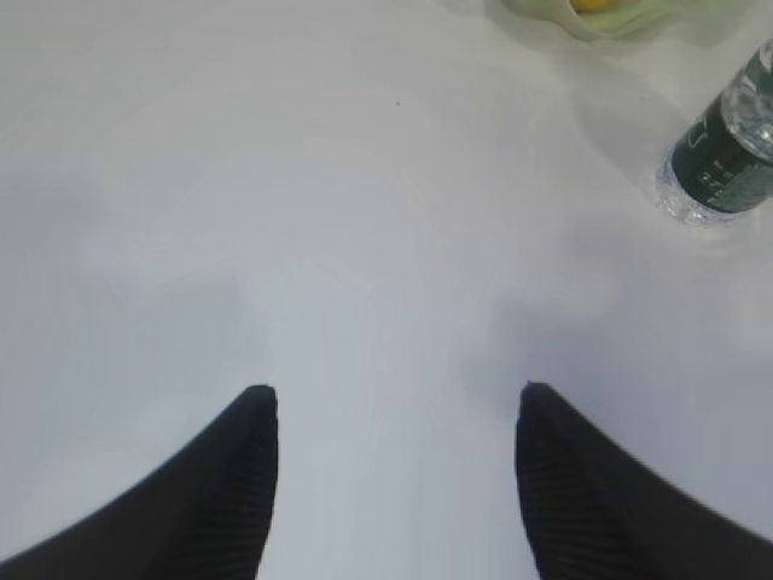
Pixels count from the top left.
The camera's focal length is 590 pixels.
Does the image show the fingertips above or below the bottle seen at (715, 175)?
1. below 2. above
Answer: 1
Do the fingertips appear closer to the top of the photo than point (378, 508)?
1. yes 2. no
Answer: 1
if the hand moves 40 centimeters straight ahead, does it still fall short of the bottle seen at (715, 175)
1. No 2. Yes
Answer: 1
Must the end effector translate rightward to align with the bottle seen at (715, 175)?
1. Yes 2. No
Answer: 1
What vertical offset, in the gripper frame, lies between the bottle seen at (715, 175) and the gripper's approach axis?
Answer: Up by 0.7 centimeters.
